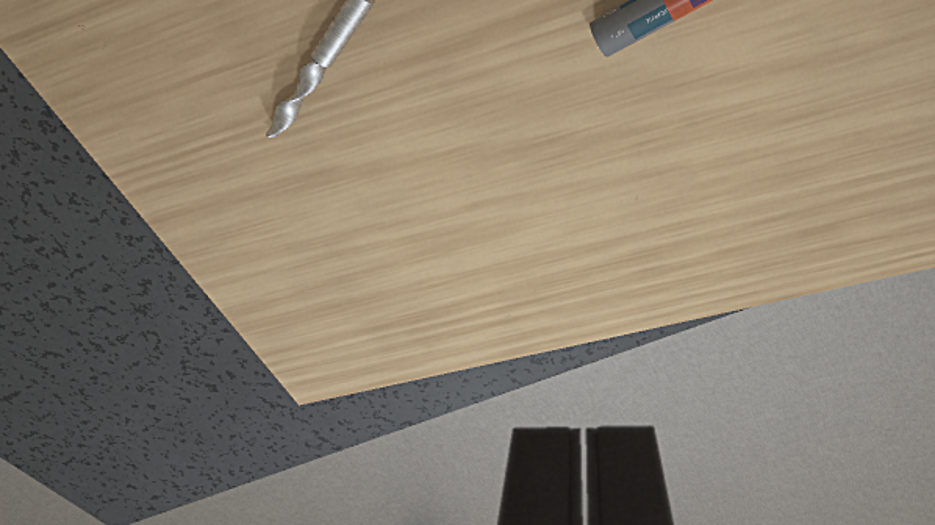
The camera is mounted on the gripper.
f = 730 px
The drill bit: left or right of the hand? left
The spot at pixel 638,307: left or right of the hand? right
The battery: left or right of the hand? right
How far in the gripper's pointing direction does the spot at pixel 638,307 lie beyond the fingertips, in cm? 29 centimetres
How far ahead of the fingertips, along the approach axis, is the drill bit, in cm? 28 centimetres
How far ahead, along the approach direction, is the battery from the gripper fingers, in cm? 27 centimetres
